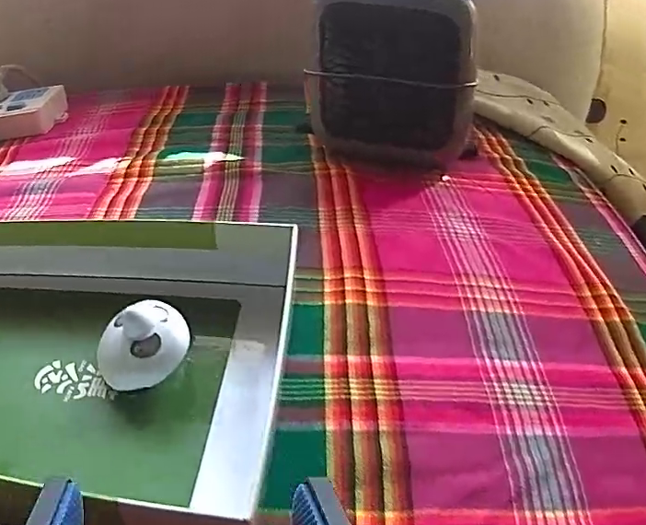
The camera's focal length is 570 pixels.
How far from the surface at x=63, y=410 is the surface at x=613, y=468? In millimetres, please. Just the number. 228
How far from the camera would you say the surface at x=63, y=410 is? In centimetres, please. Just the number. 20.4
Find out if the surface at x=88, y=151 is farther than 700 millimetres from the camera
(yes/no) no
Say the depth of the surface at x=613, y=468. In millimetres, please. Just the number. 200
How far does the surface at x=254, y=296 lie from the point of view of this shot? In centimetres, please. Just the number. 26.7
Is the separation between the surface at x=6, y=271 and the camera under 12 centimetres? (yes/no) no
